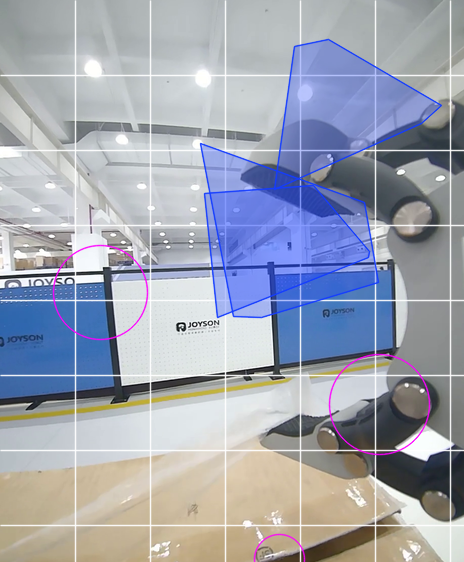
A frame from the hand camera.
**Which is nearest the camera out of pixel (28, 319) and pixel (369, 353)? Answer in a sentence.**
Pixel (28, 319) is closer.

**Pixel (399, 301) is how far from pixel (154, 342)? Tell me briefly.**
About 2.74 m.

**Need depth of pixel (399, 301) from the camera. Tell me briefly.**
2.76 m.

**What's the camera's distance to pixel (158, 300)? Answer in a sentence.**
That's 2.25 m.

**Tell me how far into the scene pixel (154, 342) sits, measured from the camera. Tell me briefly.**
2.22 m from the camera.

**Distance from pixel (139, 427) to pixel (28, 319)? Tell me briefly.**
~1.34 m

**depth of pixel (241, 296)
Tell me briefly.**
Depth: 2.40 m.

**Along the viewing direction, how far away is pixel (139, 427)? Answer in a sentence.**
I'd estimate 1.62 m.

